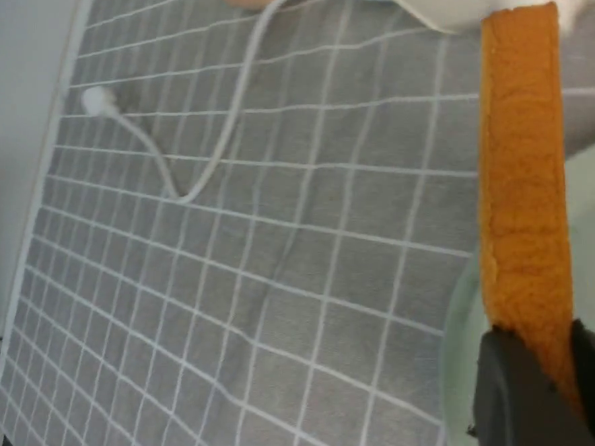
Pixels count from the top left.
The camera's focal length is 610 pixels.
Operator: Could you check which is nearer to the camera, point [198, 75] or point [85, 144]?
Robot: point [198, 75]
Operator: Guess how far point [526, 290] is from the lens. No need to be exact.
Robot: ~4 in
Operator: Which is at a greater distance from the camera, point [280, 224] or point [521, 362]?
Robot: point [280, 224]
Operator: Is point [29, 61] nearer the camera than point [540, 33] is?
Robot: no
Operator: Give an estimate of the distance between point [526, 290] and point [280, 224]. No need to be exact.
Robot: ~13 in
